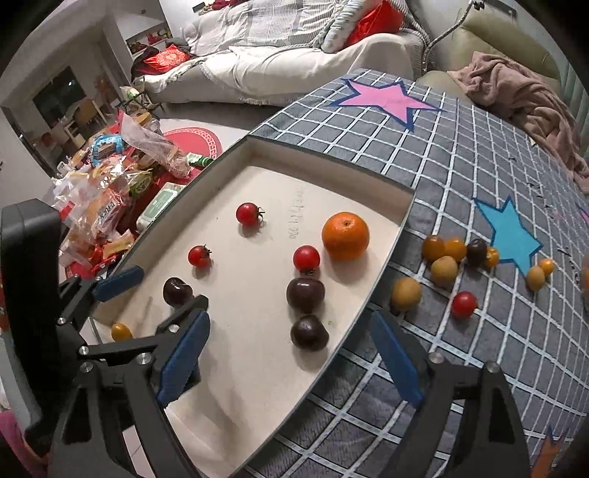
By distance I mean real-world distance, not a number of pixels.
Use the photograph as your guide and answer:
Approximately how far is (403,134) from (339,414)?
34.9 centimetres

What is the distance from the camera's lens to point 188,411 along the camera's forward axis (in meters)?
0.143

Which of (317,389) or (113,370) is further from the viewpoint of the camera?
(317,389)

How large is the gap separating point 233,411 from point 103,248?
520 millimetres

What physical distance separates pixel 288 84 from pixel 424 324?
1.175m

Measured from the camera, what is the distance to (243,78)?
1019 mm

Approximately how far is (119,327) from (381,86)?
23.68 inches

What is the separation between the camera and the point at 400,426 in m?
0.118

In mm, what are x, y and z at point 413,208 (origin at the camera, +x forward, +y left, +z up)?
(208, -130, 45)

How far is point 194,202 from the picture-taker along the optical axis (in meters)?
0.239

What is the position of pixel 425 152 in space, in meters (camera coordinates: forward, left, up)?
(0.247, -0.186, 0.136)

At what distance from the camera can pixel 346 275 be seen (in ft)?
0.603

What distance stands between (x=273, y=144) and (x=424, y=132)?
23.7 centimetres

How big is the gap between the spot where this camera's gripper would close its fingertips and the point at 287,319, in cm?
4.7

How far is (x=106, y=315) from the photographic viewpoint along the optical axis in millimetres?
182

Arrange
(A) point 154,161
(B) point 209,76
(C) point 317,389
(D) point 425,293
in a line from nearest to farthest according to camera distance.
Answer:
(C) point 317,389
(D) point 425,293
(A) point 154,161
(B) point 209,76

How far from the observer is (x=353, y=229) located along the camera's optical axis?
16.7 centimetres

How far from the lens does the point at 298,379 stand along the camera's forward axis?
150 millimetres

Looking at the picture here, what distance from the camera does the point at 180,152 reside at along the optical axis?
1.926 ft

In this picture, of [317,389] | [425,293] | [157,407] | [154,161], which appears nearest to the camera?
[157,407]

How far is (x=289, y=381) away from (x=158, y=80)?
8.197ft

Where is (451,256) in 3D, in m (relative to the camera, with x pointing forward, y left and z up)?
(0.165, -0.146, -0.004)

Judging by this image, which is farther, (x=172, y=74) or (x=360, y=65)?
(x=172, y=74)

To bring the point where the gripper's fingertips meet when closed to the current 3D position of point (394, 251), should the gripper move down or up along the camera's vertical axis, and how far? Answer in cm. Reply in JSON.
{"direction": "up", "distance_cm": 3.7}

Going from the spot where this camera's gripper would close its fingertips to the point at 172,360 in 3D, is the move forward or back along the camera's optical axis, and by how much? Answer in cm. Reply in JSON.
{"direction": "back", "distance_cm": 5.7}

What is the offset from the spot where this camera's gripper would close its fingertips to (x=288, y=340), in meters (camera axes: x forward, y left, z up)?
(0.036, 0.002, -0.032)
